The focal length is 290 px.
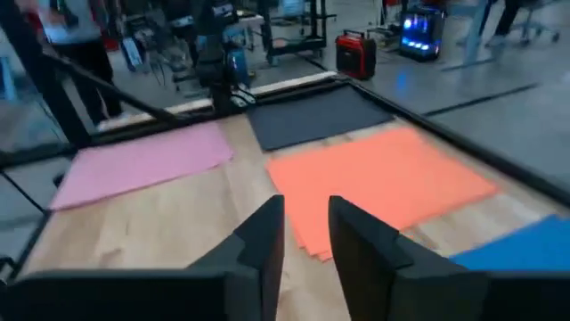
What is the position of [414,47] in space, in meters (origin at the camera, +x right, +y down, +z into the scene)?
(1.537, -1.341, 3.403)

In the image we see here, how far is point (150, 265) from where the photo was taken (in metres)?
0.39

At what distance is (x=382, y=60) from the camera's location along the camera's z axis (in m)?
3.54

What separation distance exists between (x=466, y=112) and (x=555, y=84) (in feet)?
3.23

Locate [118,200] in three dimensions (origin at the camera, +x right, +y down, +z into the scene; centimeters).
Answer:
(-30.6, 7.2, 52.8)

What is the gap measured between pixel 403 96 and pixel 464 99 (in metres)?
0.48

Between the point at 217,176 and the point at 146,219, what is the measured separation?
143 mm

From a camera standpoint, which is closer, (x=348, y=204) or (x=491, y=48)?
(x=348, y=204)

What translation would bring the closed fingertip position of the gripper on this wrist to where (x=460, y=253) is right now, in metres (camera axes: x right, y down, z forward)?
(0.201, 0.093, 0.236)

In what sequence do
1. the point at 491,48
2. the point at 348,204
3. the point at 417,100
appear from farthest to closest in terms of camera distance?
the point at 491,48 → the point at 417,100 → the point at 348,204

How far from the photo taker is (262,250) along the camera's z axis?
0.07m

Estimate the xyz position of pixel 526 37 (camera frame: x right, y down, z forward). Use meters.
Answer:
(2.988, -1.530, 3.534)

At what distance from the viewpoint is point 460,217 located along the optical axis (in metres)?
0.39

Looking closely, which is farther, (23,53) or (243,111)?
(243,111)

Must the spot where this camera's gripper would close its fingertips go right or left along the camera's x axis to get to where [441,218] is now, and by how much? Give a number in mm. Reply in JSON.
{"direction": "right", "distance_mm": 204}

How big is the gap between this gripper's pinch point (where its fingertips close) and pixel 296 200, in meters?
0.36

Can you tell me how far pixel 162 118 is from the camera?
2.520 ft

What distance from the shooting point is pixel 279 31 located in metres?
3.71

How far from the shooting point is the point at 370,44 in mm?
2880

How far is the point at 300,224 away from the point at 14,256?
0.45m

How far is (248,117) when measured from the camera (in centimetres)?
77.1

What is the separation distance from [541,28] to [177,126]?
15.056 ft

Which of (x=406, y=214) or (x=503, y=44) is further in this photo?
(x=503, y=44)

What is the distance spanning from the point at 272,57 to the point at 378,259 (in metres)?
3.74

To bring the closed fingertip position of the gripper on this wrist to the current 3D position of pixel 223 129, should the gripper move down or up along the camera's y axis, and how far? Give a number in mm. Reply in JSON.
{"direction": "up", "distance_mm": 97}

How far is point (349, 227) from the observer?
81mm

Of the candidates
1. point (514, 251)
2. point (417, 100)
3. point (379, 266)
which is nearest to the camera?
point (379, 266)
